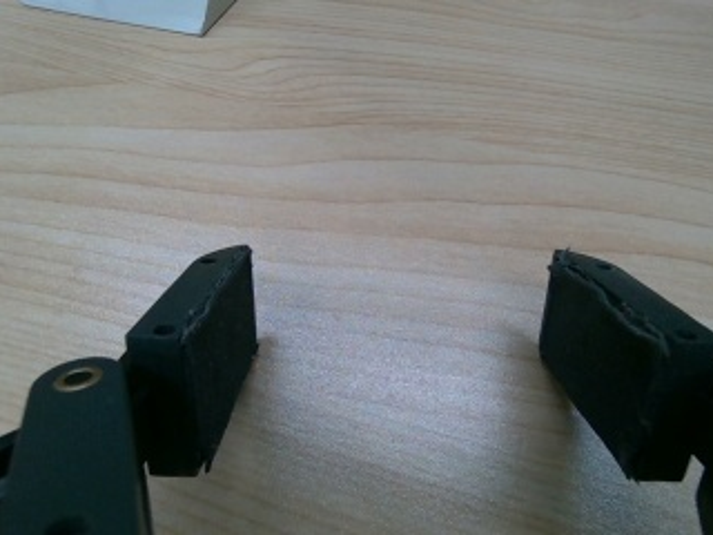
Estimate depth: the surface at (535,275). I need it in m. About 0.117 meters from the camera.
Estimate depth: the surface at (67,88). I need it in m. About 0.158 meters from the camera.
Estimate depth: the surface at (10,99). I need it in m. About 0.154 meters from the camera.
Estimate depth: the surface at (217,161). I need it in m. About 0.139 meters from the camera.
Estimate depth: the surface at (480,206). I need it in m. About 0.130 meters from the camera.
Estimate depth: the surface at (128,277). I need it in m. About 0.115 meters from the camera.
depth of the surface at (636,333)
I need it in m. Somewhere near 0.065 meters.
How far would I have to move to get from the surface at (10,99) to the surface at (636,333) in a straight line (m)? approx 0.184 meters
